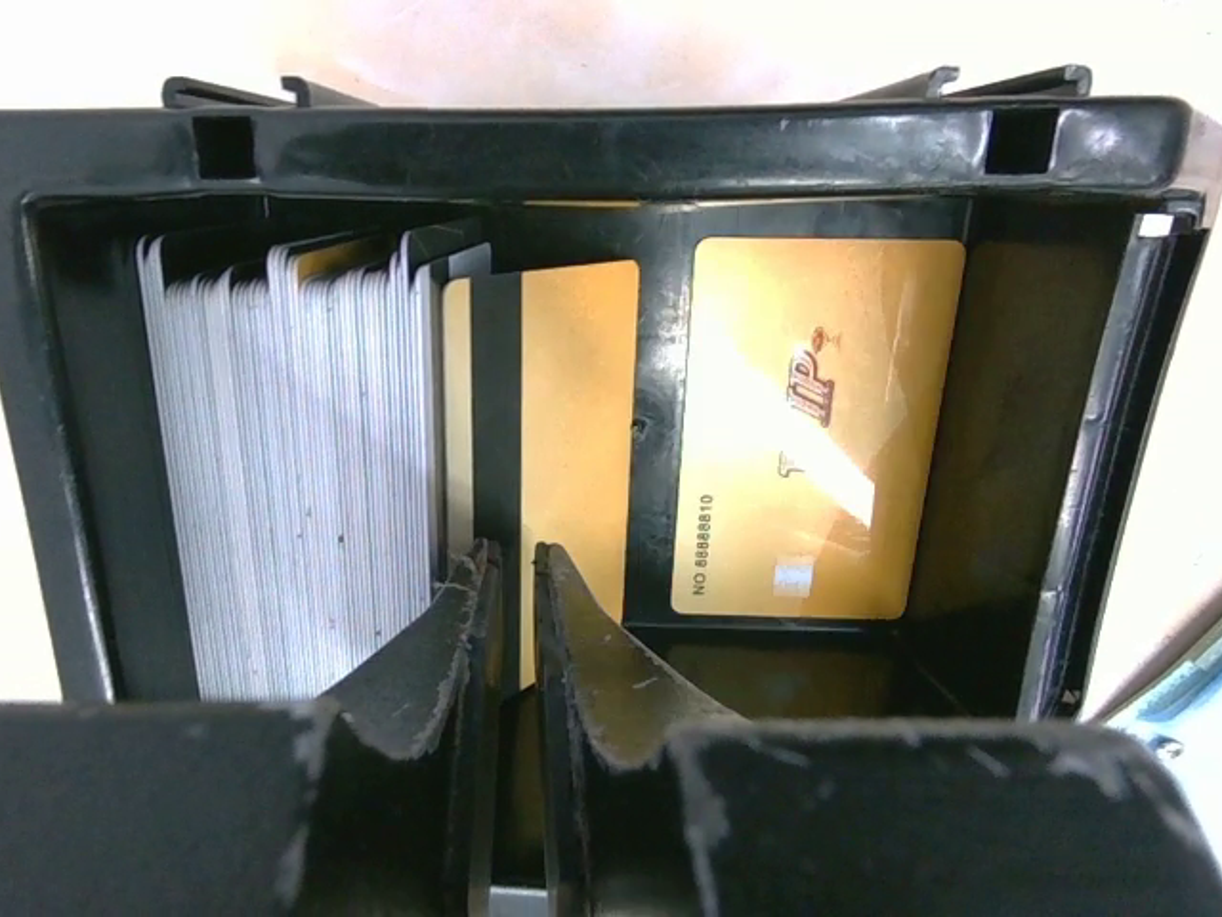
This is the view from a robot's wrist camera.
For my lab report, what is the width of the gold card seen at <821, 314>? Answer in a sentence.
I'd estimate 0.05 m.
Please estimate the real-world length of the gold card seen at <821, 314>, taking its longest visible dimension. Answer in a sentence.
It measures roughly 0.08 m.
Report the depth value at the gold card seen at <821, 314>. Tell me briefly.
Somewhere near 0.17 m.
